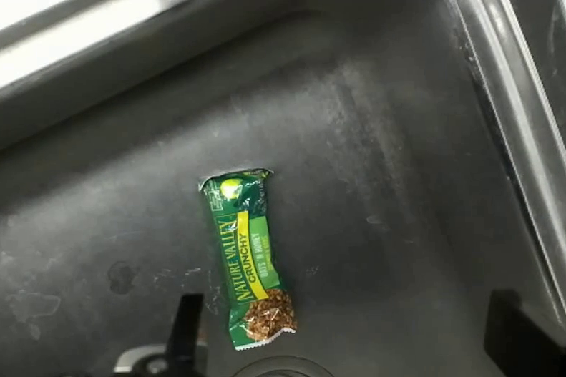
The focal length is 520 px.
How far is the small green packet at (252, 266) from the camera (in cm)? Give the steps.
Physical size ≈ 12.8 cm
Opposite edges: (234, 172), (268, 342)
Size in the image = sqrt((268 - 234)^2 + (342 - 172)^2) = 173 px
Distance from the camera = focal length * physical size / size in the image = 520 * 12.8 / 173 = 38.5 cm
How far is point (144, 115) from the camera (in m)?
0.36
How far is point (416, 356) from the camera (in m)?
0.42
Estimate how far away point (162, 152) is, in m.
0.37
